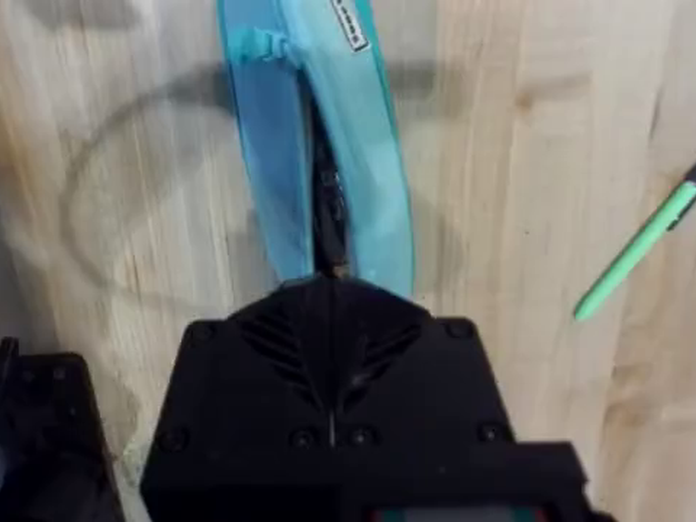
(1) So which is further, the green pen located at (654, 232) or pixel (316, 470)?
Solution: The green pen located at (654, 232) sits farther back.
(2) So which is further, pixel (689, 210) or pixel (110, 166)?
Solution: Pixel (689, 210) sits farther back.
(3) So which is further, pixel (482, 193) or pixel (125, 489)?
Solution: Pixel (125, 489) sits farther back.
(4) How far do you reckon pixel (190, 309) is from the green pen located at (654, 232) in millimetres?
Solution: Estimated: 313mm.
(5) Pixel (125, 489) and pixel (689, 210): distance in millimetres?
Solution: Roughly 454mm.
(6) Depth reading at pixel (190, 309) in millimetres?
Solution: The camera is 355mm from pixel (190, 309).
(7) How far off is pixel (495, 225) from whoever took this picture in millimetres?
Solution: It's about 353mm away.
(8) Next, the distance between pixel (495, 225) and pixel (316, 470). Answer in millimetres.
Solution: I get 270mm.
